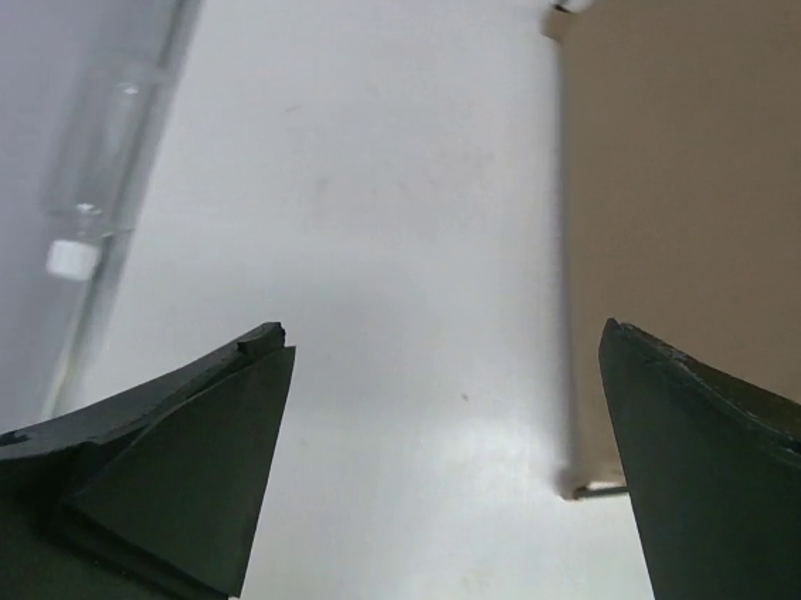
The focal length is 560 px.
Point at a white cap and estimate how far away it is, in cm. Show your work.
Position in the image: (73, 260)
Endpoints: (68, 278), (77, 241)
Apparent size = √((77 − 68)² + (278 − 241)²) = 38 px
True size ≈ 3.0 cm
Depth = focal length × true size ÷ apparent size = 560 × 3.0 ÷ 38 = 44.2 cm
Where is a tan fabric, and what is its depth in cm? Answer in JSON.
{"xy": [735, 67], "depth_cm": 30.7}
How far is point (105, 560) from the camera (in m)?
0.07
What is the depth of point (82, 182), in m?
0.47
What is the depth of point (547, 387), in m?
0.45
